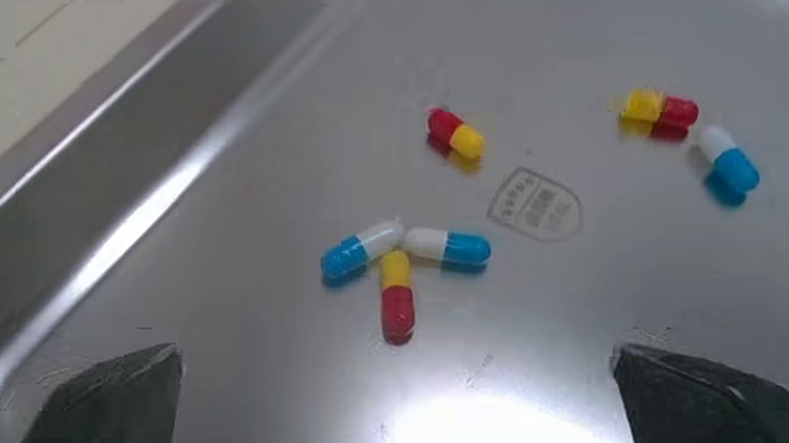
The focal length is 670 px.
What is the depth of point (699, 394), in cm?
7.8
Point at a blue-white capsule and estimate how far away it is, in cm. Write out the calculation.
Location: (365, 246)
Edge pixels: (322, 268), (402, 228)
Span in pixels = √((402 − 322)² + (268 − 228)²) = 89 px
Actual span ≈ 2.2 cm
Distance from the camera = focal length × actual span / span in pixels = 670 × 2.2 / 89 = 16.6 cm
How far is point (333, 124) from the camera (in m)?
0.190
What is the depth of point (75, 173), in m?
0.165
